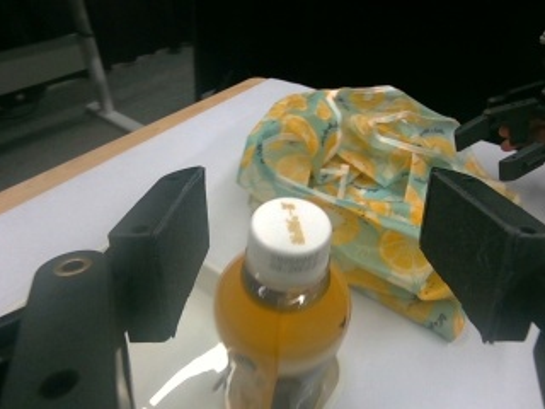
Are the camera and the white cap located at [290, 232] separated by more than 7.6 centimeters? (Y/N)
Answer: Y
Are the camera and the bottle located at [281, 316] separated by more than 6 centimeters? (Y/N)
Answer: Y
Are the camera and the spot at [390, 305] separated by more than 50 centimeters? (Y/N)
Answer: N
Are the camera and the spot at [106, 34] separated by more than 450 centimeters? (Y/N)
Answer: N
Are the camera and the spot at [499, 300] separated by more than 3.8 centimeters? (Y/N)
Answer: Y
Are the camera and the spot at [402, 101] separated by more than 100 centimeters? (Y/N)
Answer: N
